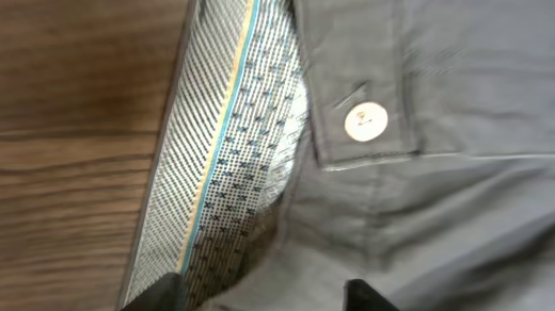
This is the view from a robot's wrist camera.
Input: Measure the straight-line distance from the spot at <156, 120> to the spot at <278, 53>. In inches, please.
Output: 2.2
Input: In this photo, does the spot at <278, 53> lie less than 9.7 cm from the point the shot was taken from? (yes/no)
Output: No.
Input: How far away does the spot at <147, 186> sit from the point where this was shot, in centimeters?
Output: 14.5
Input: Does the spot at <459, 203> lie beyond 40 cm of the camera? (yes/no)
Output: No.
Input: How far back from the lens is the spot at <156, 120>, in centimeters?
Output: 13.8
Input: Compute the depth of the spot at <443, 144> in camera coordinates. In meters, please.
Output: 0.173
